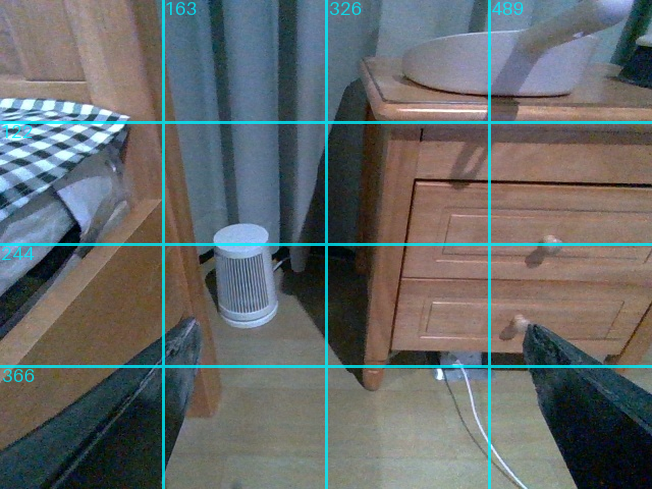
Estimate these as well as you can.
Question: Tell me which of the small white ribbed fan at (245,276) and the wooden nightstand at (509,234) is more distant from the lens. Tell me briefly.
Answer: The small white ribbed fan.

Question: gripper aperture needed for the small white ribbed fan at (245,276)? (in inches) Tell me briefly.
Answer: About 4.7 inches, judging by the image.

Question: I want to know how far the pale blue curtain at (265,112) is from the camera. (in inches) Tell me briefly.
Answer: That's 30.1 inches.

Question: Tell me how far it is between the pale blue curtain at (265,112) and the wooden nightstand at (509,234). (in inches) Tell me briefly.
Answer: Roughly 19.2 inches.

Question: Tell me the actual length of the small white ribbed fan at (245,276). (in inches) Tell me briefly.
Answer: around 8.7 inches

